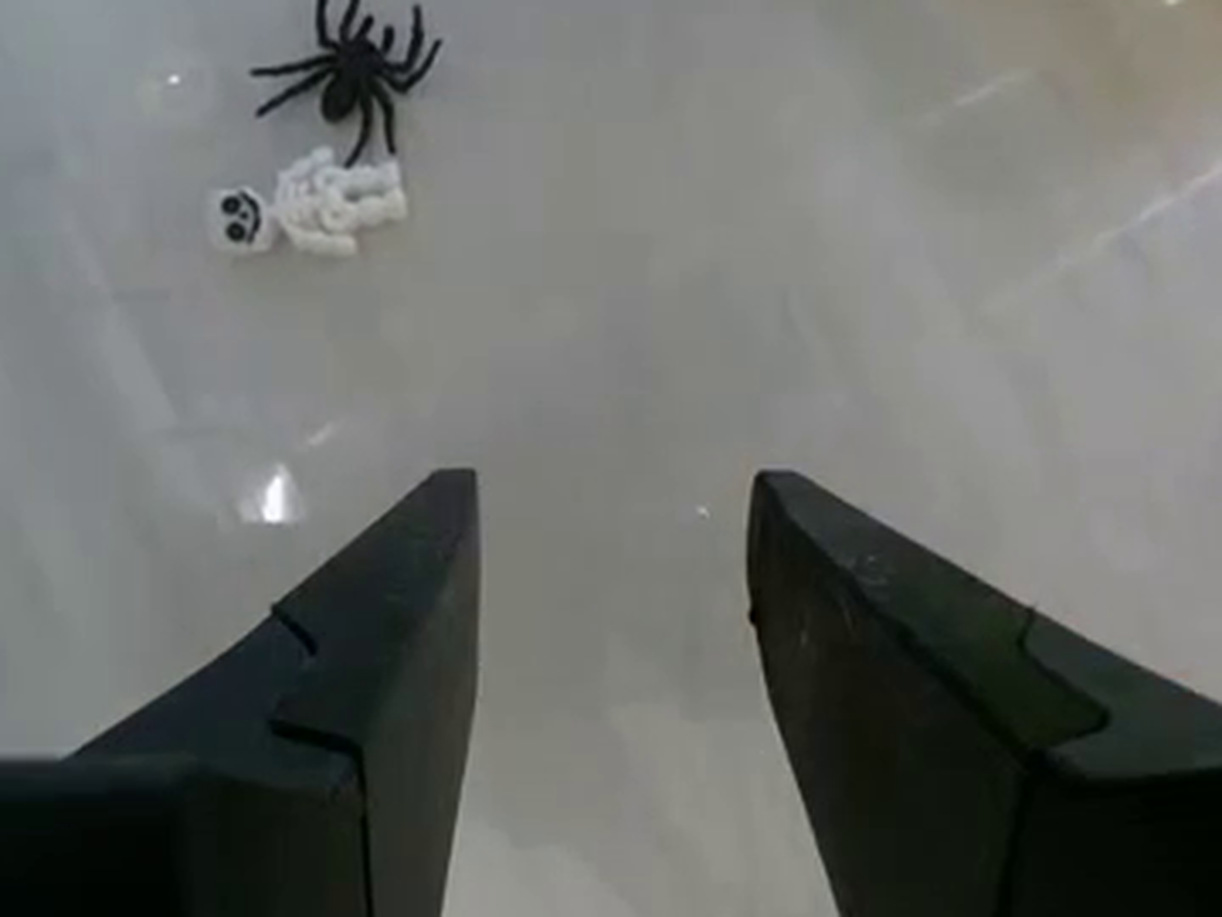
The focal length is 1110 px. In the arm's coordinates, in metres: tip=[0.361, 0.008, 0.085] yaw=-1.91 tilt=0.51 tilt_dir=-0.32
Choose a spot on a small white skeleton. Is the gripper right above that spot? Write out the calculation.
Small white skeleton: at (334, 202)
Going straight down, the gripper lands at: (603, 529)
Error right in the picture ≈ -0.047 m
Error up in the picture ≈ 0.055 m
Picture right, in the arm's axes = (cos(yaw), sin(yaw)) = (cos(-1.91), sin(-1.91)) = (-0.333, -0.943)
Picture up, in the arm's axes = (-sin(yaw), cos(yaw)) = (0.943, -0.333)
Move = error right × picture right + error up × picture up = -0.047 × (-0.333, -0.943) + 0.055 × (0.943, -0.333) = (0.068, 0.026) m
Goal = tip + move = (0.361, 0.008) + (0.068, 0.026) = (0.429, 0.034) m
Distance to move = √(0.068² + 0.026²) = 0.073 m
Lined up (within 0.02 m)? 0.073 ≥ 0.02, so no
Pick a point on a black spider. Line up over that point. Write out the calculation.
Black spider: at (358, 66)
Going straight down, the gripper lands at: (603, 529)
Error right in the picture ≈ -0.045 m
Error up in the picture ≈ 0.084 m
Picture right, in the arm's axes = (cos(yaw), sin(yaw)) = (cos(-1.91), sin(-1.91)) = (-0.333, -0.943)
Picture up, in the arm's axes = (-sin(yaw), cos(yaw)) = (0.943, -0.333)
Move = error right × picture right + error up × picture up = -0.045 × (-0.333, -0.943) + 0.084 × (0.943, -0.333) = (0.094, 0.014) m
Goal = tip + move = (0.361, 0.008) + (0.094, 0.014) = (0.455, 0.022) m
Distance to move = √(0.094² + 0.014²) = 0.095 m
Already lined up (within 0.02 m)? 0.095 ≥ 0.02, so no
